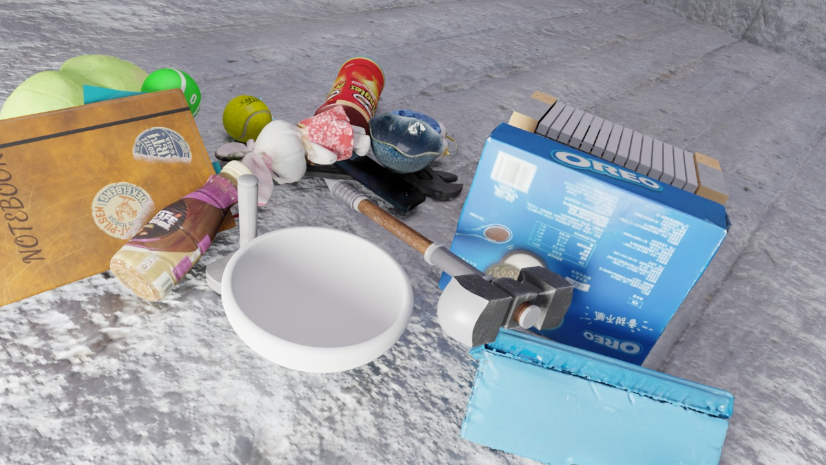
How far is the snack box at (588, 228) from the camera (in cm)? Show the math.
Opposite edges: (462, 204), (690, 289)
Physical size across the line of sight ≈ 25.4 cm
Apparent size = √((690 − 462)² + (289 − 204)²) = 243 px
Focal length ≈ 590 px
Depth = focal length × physical size ÷ apparent size = 590 × 25.4 ÷ 243 = 61.7 cm
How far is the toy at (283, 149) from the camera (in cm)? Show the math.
Opposite edges: (216, 155), (369, 138)
Physical size across the line of sight ≈ 19.7 cm
Apparent size = √((369 − 216)² + (155 − 138)²) = 154 px
Depth = focal length × physical size ÷ apparent size = 590 × 19.7 ÷ 154 = 75.5 cm
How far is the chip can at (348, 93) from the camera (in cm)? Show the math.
Opposite edges: (373, 60), (351, 124)
Physical size across the line of sight ≈ 10.5 cm
Apparent size = √((373 − 351)² + (124 − 60)²) = 68 px
Depth = focal length × physical size ÷ apparent size = 590 × 10.5 ÷ 68 = 91.1 cm
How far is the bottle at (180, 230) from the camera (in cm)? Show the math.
Opposite edges: (127, 288), (247, 168)
Physical size across the line of sight ≈ 17.0 cm
Apparent size = √((247 − 127)² + (288 − 168)²) = 170 px
Depth = focal length × physical size ÷ apparent size = 590 × 17.0 ÷ 170 = 59.0 cm
